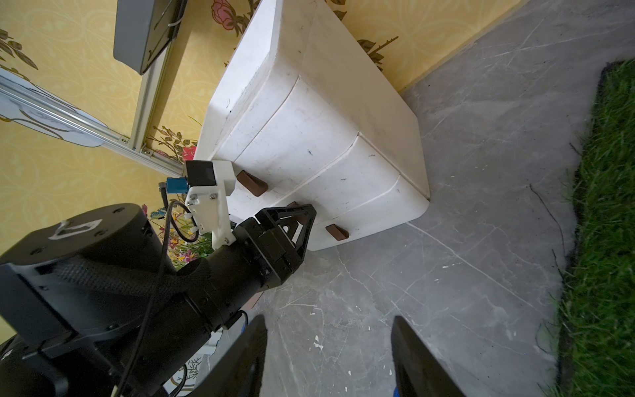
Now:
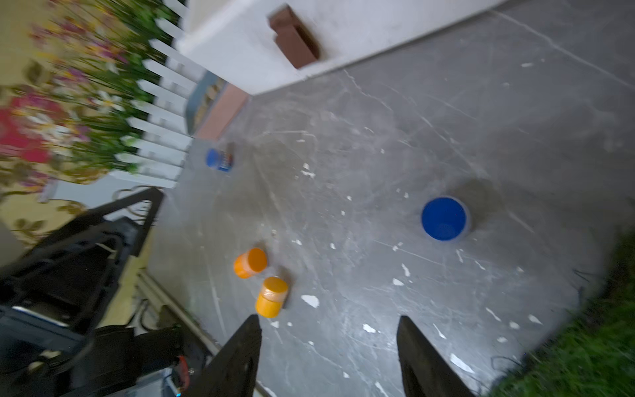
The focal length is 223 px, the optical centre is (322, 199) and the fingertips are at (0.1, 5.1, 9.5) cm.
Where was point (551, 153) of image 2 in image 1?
[477, 338]
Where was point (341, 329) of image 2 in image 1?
out of view
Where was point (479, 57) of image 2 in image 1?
[417, 259]
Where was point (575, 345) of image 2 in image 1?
out of view
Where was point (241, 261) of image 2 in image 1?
out of view
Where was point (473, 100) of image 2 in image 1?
[420, 290]
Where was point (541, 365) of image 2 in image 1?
out of view
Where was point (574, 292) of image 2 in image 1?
out of view
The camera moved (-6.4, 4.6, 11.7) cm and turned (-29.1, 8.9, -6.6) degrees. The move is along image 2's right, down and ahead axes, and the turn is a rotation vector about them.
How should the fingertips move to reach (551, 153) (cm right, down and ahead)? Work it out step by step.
Same point in image 1: (477, 338)
Lens distortion: small
With the camera's turn undone = (477, 338) rotated by (29.1, -8.9, 6.6) degrees = (404, 216)
Disparity in x = 404 - 551 = -147 px
Pixels from centre = 404 - 322 = 82 px
Depth = (focal length * move right - pixels from centre * move ahead) / disparity = (223 * (-6.4) - 82 * 11.7) / (-147) = (-1427.2 - 959.4) / (-147) = -2386.6 / (-147) = 16.2 cm
Right of the camera ≈ 16.7 cm
Down from the camera ≈ -3.1 cm
From the fingertips = (right, down, depth) - fingertips = (16.7, -3.1, 16.2) - (0.1, 5.1, 9.5) = (16.6, -8.2, 6.7) cm
If I closed now, would that point be between the fingertips? no
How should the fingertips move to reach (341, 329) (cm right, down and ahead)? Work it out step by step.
Same point in image 1: out of view, so can't triangulate
Estimated depth ≈ 23.8 cm
Right of the camera ≈ 2.0 cm
Down from the camera ≈ 12.9 cm
From the fingertips = (right, down, depth) - fingertips = (2.0, 12.9, 23.8) - (0.1, 5.1, 9.5) = (1.9, 7.8, 14.3) cm
If I closed now, would that point be between the fingertips? no
